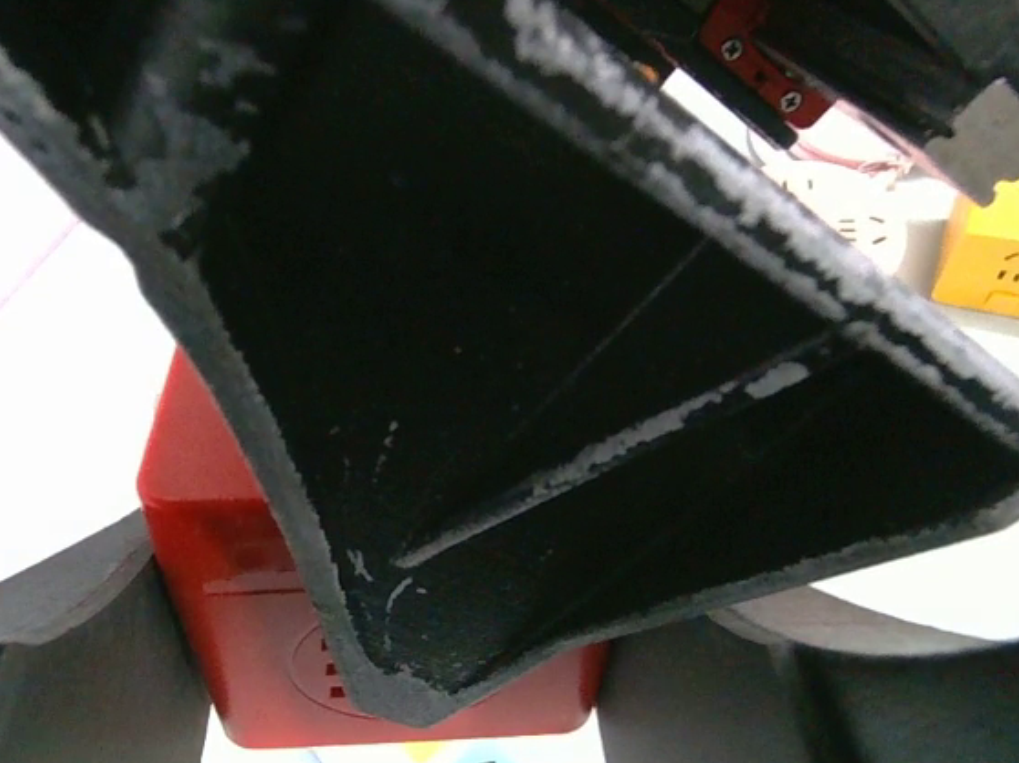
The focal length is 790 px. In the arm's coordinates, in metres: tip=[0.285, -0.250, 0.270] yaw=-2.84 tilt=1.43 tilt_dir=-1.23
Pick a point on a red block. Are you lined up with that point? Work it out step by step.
Red block: pixel (221, 555)
Spot straight below the gripper: (567, 701)
Offset right in the picture ≈ -0.007 m
Offset up in the picture ≈ -0.032 m (measured parallel to the ground, though from here the point appears above the landing spot)
Picture right, in the arm's axes = (cos(yaw), sin(yaw)) = (cos(-2.84), sin(-2.84)) = (-0.955, -0.297)
Picture up, in the arm's axes = (-sin(yaw), cos(yaw)) = (0.297, -0.955)
Move = offset right × picture right + offset up × picture up = -0.007 × (-0.955, -0.297) + (-0.032) × (0.297, -0.955) = (-0.003, 0.033) m
Goal = tip + move = (0.285, -0.250) + (-0.003, 0.033) = (0.282, -0.217) m
Length of the move = √((-0.003)² + 0.033²) = 0.033 m
Lined up (within 0.02 m)? 0.033 ≥ 0.02, so no
